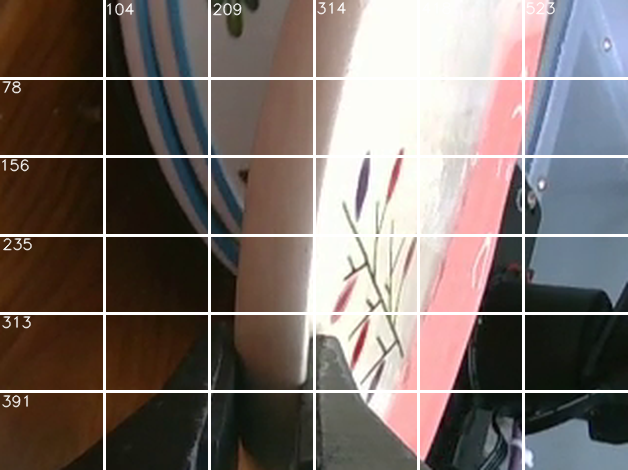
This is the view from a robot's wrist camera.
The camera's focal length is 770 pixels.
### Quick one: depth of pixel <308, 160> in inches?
4.3 in

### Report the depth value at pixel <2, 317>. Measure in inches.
7.4 in

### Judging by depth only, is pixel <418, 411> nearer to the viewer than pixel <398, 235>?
nope

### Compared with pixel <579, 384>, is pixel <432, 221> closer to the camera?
yep

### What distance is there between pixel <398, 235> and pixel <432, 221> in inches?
1.2 in

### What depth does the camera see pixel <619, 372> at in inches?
12.4 in

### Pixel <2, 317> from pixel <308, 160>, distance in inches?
4.5 in

